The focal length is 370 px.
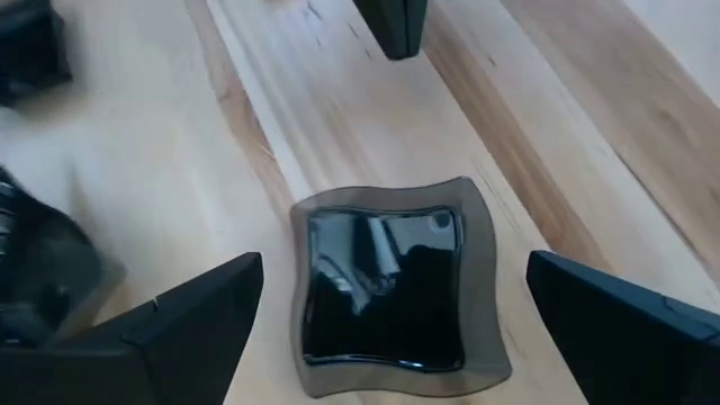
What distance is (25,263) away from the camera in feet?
0.493

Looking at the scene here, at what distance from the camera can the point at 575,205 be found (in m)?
0.150

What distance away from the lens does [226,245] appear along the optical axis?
0.171 m

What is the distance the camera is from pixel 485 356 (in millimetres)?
141

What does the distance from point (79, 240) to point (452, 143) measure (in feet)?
0.570

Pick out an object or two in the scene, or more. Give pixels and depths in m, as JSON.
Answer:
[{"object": "table", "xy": [585, 135], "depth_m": 0.156}, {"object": "wavy-edged black plate", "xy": [390, 286], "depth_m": 0.144}]

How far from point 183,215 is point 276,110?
0.227ft

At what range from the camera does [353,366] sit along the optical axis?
0.461 ft

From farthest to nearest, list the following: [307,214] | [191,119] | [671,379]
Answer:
[191,119] > [307,214] > [671,379]

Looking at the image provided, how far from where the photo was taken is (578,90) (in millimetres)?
161

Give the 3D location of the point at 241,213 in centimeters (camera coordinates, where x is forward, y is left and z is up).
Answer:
(17.4, 6.1, -0.5)

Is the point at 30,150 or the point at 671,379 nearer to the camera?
the point at 671,379

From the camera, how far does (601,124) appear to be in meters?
0.156

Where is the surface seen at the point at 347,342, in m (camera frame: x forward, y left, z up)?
(0.140, 0.008, -0.054)

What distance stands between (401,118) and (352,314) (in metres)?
0.091

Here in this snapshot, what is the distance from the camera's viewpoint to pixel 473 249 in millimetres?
151

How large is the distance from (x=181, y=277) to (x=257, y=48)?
0.405 feet

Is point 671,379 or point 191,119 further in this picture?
point 191,119
